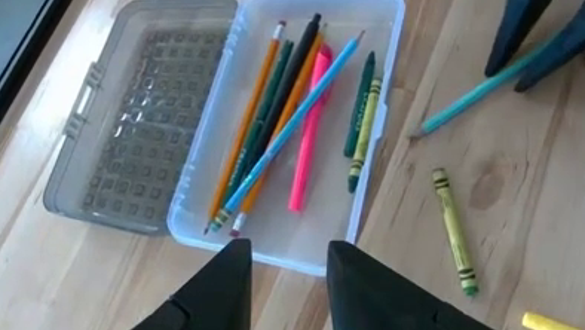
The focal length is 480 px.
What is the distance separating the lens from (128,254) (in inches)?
15.11

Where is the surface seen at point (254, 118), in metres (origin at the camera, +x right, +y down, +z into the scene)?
(-0.031, -0.037, 0.386)

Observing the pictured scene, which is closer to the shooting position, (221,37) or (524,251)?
(524,251)

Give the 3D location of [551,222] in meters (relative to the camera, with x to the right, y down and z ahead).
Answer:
(0.156, 0.035, 0.302)

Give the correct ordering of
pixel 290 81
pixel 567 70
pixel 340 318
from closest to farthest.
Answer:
pixel 340 318 < pixel 567 70 < pixel 290 81

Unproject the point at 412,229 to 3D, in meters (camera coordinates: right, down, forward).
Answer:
(0.078, 0.043, 0.324)

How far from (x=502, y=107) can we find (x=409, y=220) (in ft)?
0.329

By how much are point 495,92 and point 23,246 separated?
415 mm

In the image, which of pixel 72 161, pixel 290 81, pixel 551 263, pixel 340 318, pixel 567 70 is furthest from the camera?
pixel 72 161

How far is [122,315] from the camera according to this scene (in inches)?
14.28

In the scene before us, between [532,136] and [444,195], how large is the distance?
6.9 cm

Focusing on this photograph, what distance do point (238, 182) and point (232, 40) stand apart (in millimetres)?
126

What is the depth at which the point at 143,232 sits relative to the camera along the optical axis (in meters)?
0.385

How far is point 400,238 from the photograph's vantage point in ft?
1.063

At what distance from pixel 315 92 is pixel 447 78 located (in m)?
0.095

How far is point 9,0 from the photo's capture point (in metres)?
2.265

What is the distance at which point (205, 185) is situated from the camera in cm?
37.6

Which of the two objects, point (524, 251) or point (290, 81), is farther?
point (290, 81)

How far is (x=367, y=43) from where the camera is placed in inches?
15.34

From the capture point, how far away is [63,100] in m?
0.479

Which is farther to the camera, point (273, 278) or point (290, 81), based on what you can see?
point (290, 81)

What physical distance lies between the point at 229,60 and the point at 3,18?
2344mm

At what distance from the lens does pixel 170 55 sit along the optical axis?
1.472 feet
